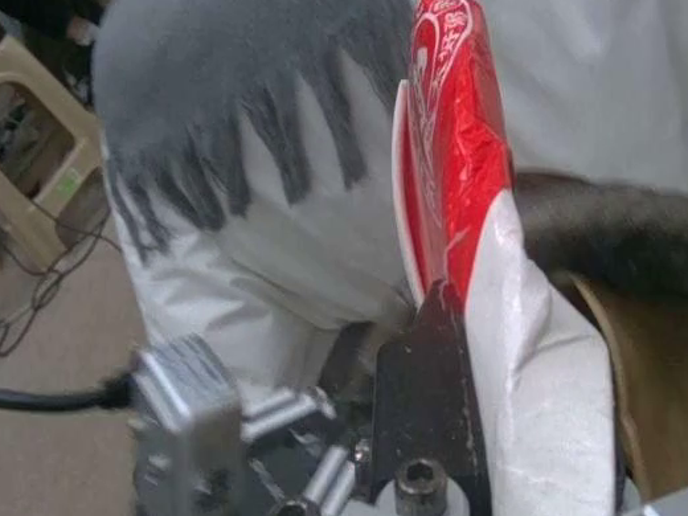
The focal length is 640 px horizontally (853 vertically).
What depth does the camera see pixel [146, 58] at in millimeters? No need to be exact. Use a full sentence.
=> From where the picture was taken, pixel [146, 58] is about 599mm away.
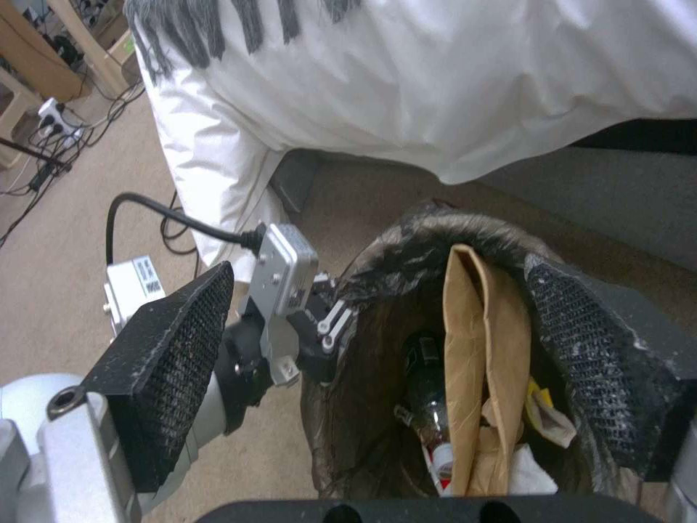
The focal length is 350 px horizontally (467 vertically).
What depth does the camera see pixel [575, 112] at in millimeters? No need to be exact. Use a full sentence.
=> From where the picture was taken, pixel [575, 112] is about 351mm away.
